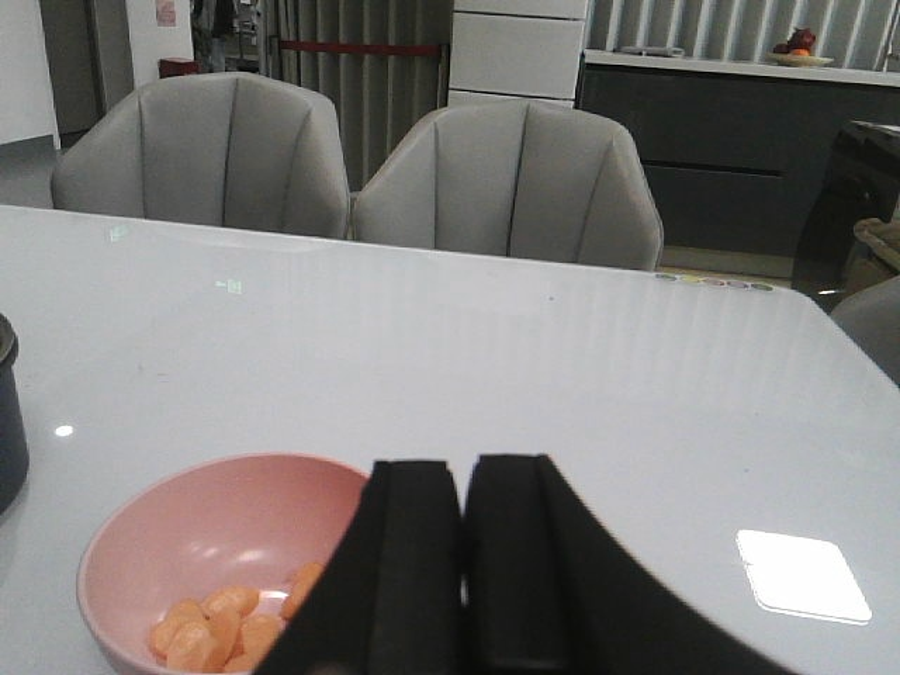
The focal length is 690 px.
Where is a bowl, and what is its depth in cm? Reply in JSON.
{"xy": [245, 519], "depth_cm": 35.9}
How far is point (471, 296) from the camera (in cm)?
75.2
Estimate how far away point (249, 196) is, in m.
1.203
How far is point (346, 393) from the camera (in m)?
0.541
